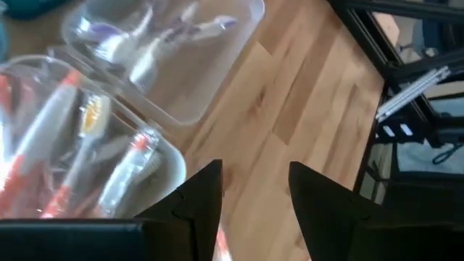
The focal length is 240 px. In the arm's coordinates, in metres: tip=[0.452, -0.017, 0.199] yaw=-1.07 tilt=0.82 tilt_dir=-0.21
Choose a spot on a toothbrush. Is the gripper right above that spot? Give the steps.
Toothbrush: pixel (36, 143)
Where the gripper would land: (168, 181)
Offset right in the image ≈ -0.092 m
Offset up in the image ≈ 0.020 m
Image right, in the arm's axes = (cos(yaw), sin(yaw)) = (cos(-1.07), sin(-1.07)) = (0.480, -0.877)
Image up, in the arm's axes = (-sin(yaw), cos(yaw)) = (0.877, 0.480)
Move = offset right * image right + offset up * image up = -0.092 * (0.480, -0.877) + 0.020 * (0.877, 0.480) = (-0.027, 0.090) m
New position = tip + move = (0.452, -0.017) + (-0.027, 0.090) = (0.425, 0.073) m
Distance to move = sqrt((-0.027)^2 + 0.090^2) = 0.094 m
Lined up (within 0.02 m)? 0.094 >= 0.02, so no
